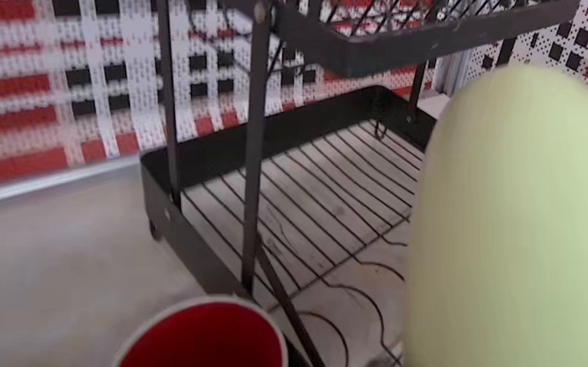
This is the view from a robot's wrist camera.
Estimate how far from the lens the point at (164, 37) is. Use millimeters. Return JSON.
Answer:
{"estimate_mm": 293}
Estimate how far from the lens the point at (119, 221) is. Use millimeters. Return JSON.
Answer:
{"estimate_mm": 452}
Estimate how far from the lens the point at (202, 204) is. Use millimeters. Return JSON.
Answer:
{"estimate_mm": 471}
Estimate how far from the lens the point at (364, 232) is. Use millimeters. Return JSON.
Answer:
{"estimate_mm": 444}
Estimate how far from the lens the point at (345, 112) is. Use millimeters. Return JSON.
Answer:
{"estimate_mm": 552}
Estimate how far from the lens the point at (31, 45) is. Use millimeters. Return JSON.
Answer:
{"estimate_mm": 470}
